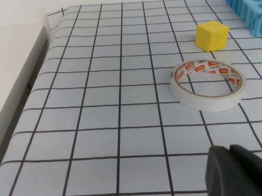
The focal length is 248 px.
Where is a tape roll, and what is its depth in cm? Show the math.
Pixel: (204, 102)
Edge pixels: (170, 82), (244, 88)
Size in the image = √((244 − 170)² + (88 − 82)²) = 74 px
Real size ≈ 9.2 cm
Distance = focal length × real size ÷ size in the image = 248 × 9.2 ÷ 74 = 30.8 cm
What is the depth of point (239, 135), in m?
0.277
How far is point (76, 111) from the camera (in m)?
0.322
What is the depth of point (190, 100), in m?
0.310
